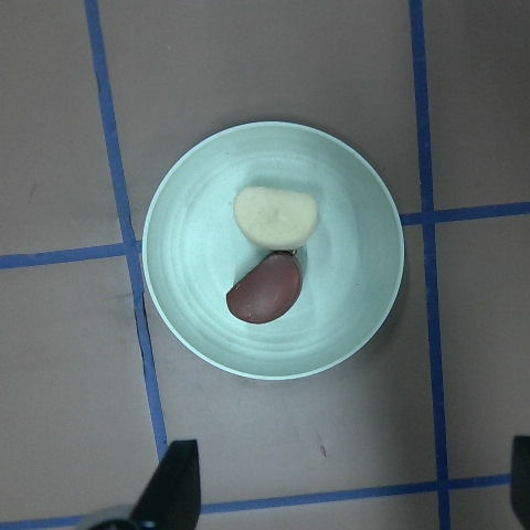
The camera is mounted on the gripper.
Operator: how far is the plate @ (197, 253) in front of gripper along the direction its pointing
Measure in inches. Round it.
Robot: Estimated 10 inches.
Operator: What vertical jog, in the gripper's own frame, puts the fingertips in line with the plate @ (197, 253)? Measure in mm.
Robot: Move the gripper 41 millimetres up.
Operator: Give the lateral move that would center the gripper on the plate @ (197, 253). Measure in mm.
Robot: It comes to 106 millimetres left.
